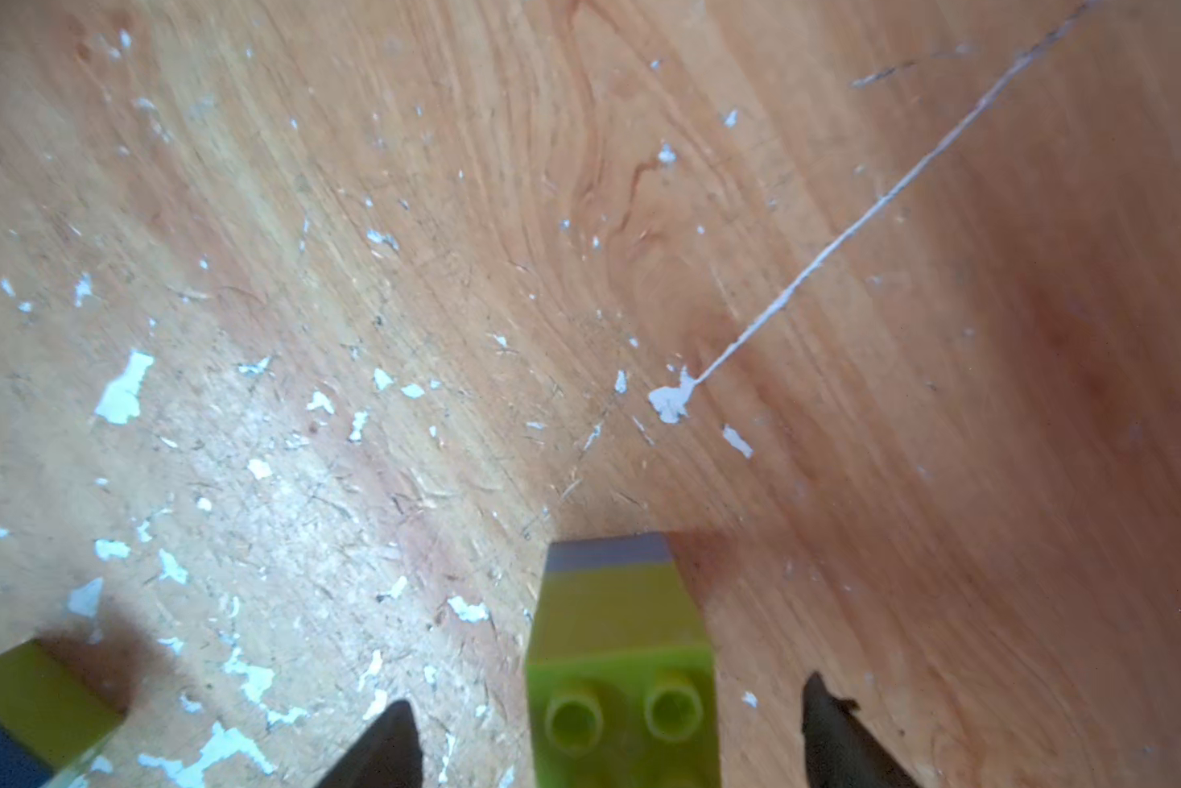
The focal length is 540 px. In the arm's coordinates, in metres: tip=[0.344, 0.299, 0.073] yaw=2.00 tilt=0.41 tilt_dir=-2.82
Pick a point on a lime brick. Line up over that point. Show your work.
Lime brick: pixel (621, 617)
Spot straight below the gripper: (614, 729)
Gap right in the picture ≈ 0.002 m
Gap up in the picture ≈ 0.016 m
Picture right, in the arm's axes = (cos(yaw), sin(yaw)) = (cos(2.00), sin(2.00)) = (-0.416, 0.909)
Picture up, in the arm's axes = (-sin(yaw), cos(yaw)) = (-0.909, -0.416)
Move = gap right * picture right + gap up * picture up = 0.002 * (-0.416, 0.909) + 0.016 * (-0.909, -0.416) = (-0.015, -0.005) m
Target = tip + move = (0.344, 0.299) + (-0.015, -0.005) = (0.329, 0.294) m
Length of the move = sqrt((-0.015)^2 + (-0.005)^2) = 0.016 m
Lined up to begin with (within 0.02 m)? 0.016 < 0.02, so yes
